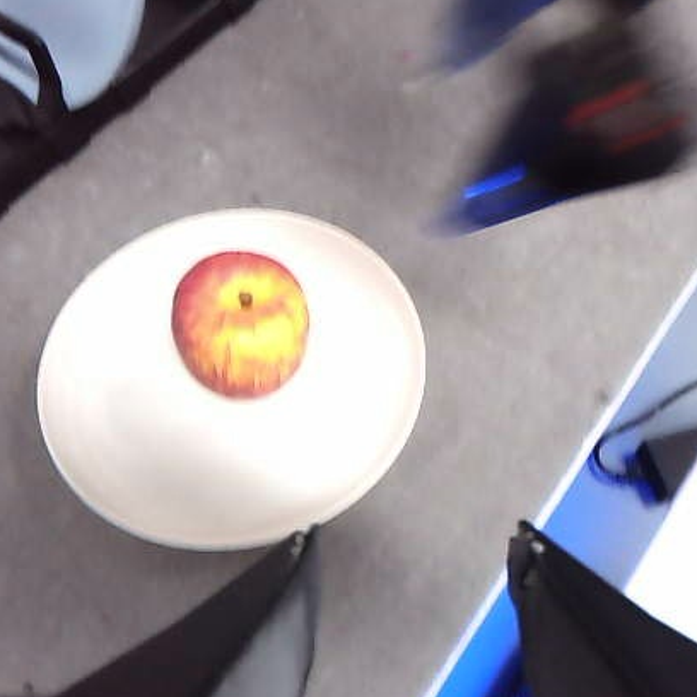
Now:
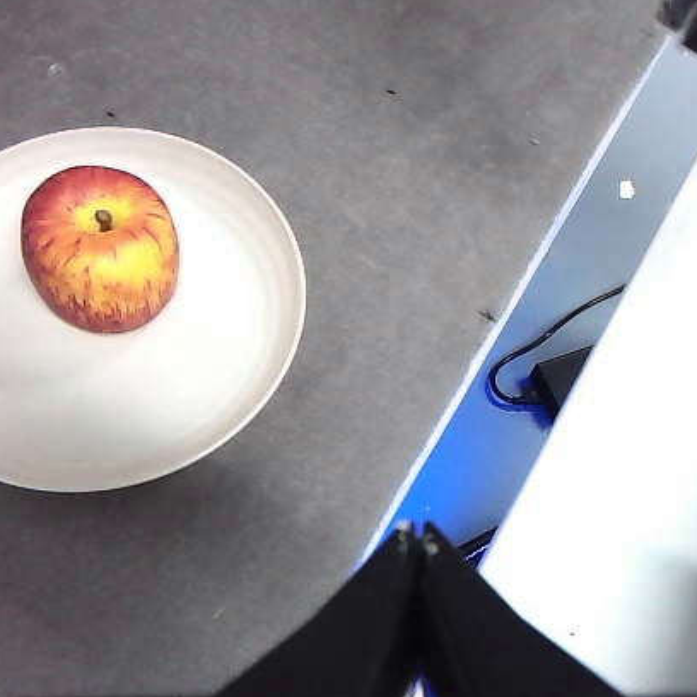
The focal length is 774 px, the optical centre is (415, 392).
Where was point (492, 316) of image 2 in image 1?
[607, 398]
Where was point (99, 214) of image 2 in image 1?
[242, 295]
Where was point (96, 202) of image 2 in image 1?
[240, 284]
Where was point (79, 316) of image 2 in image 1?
[217, 385]
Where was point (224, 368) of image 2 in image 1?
[344, 437]
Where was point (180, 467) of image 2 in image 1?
[299, 529]
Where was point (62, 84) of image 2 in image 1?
[213, 171]
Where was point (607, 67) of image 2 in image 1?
out of view
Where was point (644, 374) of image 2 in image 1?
out of view
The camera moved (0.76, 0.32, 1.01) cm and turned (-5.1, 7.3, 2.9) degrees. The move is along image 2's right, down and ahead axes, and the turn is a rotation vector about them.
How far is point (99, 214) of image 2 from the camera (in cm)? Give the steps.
In image 1: (242, 295)
Lens distortion: small
Without the rotation = (242, 295) rotated by (5.1, -7.3, -2.9) degrees = (124, 231)
Parallax in x = 124 - 99 = 25 px
Pixels from centre = 124 - 415 = -291 px
Depth = (focal length * move right - pixels from centre * move ahead) / parallax = (774 * 0.76 - (-291) * 1.01) / 25 = (588.24 - (-293.91)) / 25 = 882.15 / 25 = 35.3 cm
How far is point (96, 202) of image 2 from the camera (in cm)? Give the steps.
In image 1: (240, 284)
Lens distortion: small
Without the rotation = (240, 284) rotated by (5.1, -7.3, -2.9) degrees = (121, 219)
Parallax in x = 121 - 96 = 25 px
Pixels from centre = 121 - 415 = -294 px
Depth = (focal length * move right - pixels from centre * move ahead) / parallax = (774 * 0.76 - (-294) * 1.01) / 25 = (588.24 - (-296.94)) / 25 = 885.18 / 25 = 35.4 cm
